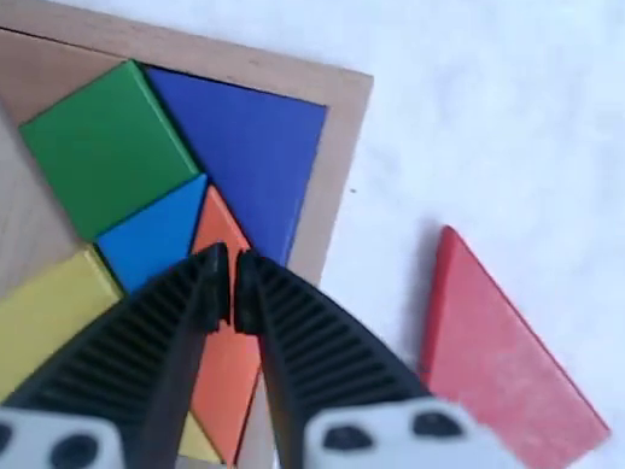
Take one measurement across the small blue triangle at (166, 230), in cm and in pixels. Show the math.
True span ≈ 2.8 cm
Endpoints: (110, 267), (201, 209)
Span in the image = √((201 - 110)² + (267 - 209)²) = 108 px
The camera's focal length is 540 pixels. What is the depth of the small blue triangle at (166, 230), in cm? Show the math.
Depth = focal length × true span / span in the image = 540 × 2.8 / 108 = 14.0 cm
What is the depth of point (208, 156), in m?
0.140
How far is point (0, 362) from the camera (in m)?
0.149
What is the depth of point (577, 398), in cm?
14.1
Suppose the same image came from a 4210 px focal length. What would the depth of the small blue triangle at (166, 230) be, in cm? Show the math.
Depth = focal length × true span / span in the image = 4210 × 2.8 / 108 = 109.1 cm
